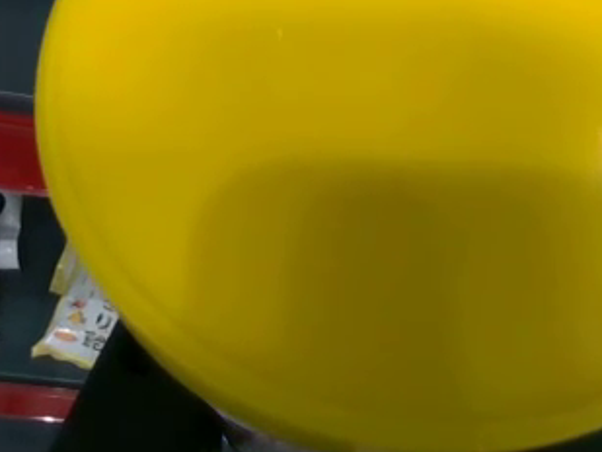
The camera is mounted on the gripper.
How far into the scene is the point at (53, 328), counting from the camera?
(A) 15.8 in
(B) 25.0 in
(B)
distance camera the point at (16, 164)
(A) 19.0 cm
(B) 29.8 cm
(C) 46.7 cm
(B)
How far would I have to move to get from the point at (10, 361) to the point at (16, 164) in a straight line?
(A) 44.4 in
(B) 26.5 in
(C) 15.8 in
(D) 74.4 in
(C)
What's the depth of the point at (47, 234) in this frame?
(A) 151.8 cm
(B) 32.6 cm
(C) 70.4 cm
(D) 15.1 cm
(C)
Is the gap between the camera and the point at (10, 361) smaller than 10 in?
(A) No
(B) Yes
(A)
